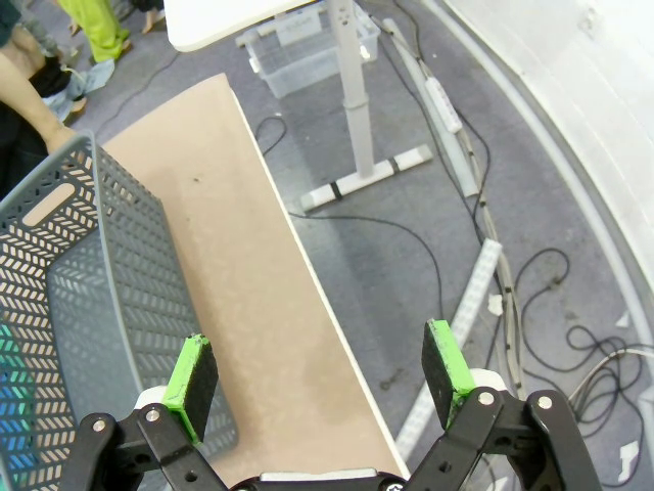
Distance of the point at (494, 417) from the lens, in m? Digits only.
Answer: 0.081
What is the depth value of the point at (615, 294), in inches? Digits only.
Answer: 41.1
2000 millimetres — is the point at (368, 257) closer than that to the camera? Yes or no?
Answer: yes
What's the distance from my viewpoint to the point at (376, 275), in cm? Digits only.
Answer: 122.9
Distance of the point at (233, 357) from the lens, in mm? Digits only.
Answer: 318
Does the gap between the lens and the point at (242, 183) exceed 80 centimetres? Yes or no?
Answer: no
